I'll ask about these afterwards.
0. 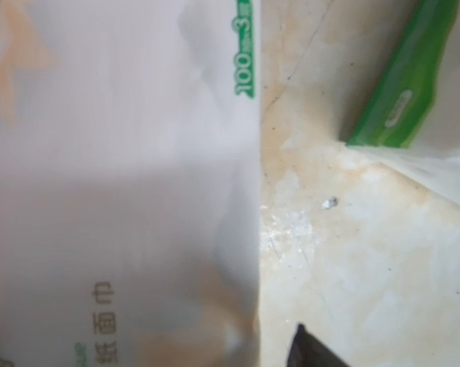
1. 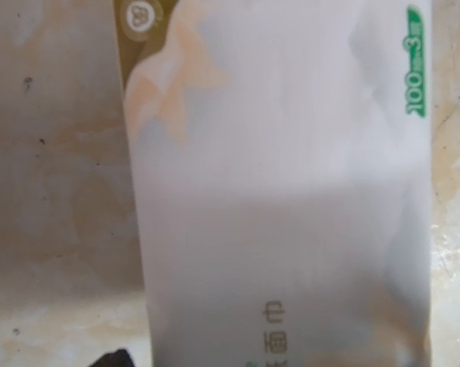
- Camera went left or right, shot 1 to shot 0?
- Right.
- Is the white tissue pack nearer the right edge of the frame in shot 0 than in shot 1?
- No.
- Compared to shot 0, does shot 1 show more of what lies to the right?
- No.
